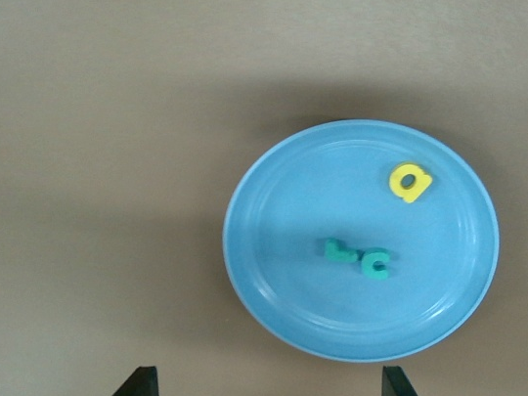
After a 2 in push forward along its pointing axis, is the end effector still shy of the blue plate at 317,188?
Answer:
yep
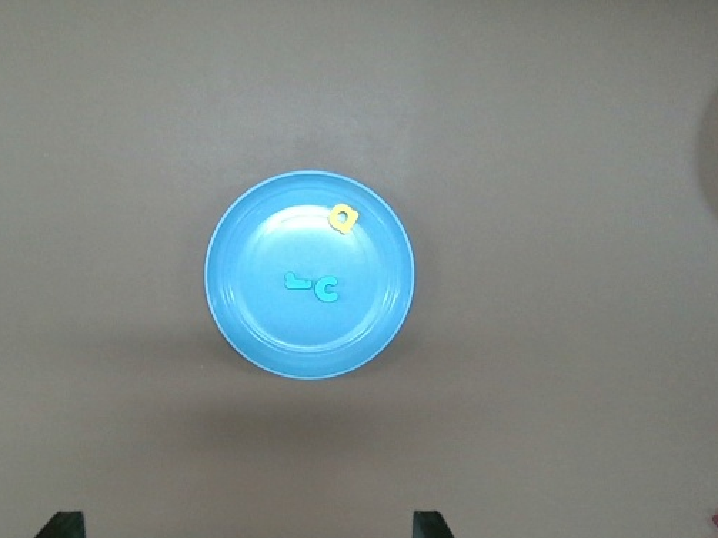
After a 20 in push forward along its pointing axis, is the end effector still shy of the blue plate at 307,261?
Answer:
nope
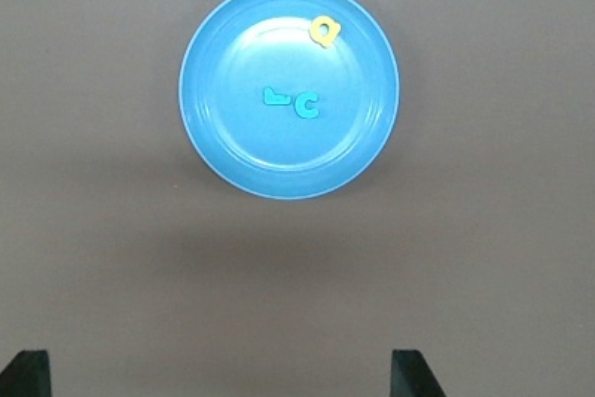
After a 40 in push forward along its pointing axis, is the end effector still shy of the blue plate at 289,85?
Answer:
nope
